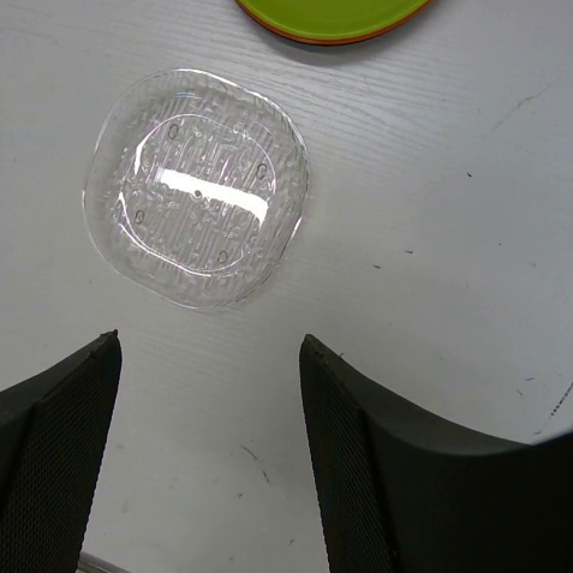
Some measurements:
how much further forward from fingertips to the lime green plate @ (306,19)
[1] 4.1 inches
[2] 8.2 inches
[2]
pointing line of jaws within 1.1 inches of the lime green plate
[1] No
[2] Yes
[1]
